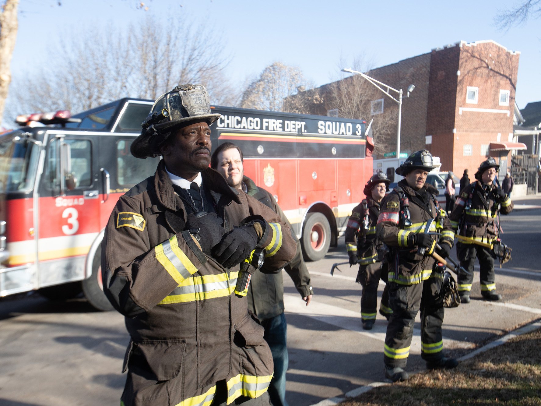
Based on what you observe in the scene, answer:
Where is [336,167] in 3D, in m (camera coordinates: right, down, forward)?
(1.50, -0.82, 10.02)

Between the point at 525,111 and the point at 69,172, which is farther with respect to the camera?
the point at 525,111

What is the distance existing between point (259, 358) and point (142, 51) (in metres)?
15.3

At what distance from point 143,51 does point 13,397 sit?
536 inches

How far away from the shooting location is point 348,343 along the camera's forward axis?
16.0ft

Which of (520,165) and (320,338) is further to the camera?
(520,165)

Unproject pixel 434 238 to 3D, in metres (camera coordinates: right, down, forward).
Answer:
(1.41, 0.30, 3.79)

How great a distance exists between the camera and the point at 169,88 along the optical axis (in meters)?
15.6

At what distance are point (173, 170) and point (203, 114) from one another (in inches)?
10.9

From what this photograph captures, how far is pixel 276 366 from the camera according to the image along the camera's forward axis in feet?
9.99

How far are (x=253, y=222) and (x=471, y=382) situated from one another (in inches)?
106

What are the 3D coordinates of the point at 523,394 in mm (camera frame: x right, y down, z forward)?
(1844, 1397, 3203)

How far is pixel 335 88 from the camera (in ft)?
100

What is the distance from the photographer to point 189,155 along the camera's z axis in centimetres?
187

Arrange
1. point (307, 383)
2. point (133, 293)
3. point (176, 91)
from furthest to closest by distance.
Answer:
point (307, 383), point (176, 91), point (133, 293)

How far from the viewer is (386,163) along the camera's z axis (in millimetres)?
21436

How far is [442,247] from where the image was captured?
3998 mm

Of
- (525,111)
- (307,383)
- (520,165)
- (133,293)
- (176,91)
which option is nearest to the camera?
(133,293)

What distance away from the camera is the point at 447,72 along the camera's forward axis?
28.2 metres

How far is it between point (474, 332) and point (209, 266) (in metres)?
4.30

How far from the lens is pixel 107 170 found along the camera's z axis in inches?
249

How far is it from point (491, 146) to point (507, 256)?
26.0m

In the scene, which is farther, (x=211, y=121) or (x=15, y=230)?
(x=15, y=230)
